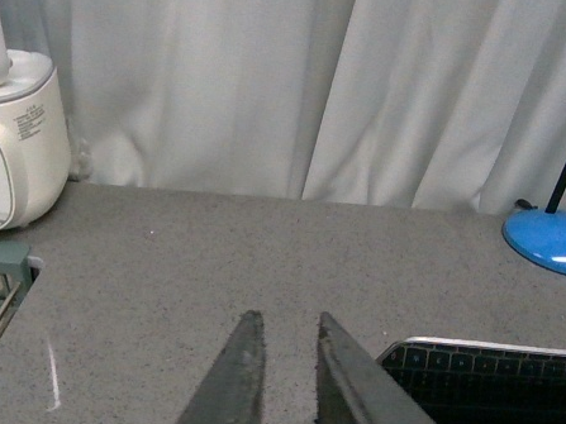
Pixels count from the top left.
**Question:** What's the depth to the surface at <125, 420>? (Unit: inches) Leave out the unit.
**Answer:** 15.4

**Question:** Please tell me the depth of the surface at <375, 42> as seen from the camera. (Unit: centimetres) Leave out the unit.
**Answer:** 62.6

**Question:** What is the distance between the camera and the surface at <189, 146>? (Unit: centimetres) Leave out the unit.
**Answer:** 69.0

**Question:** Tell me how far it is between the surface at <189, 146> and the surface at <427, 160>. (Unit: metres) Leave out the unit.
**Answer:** 0.327

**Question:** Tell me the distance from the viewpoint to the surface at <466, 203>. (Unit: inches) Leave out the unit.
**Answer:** 29.0

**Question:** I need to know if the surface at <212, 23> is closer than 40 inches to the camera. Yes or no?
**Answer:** yes

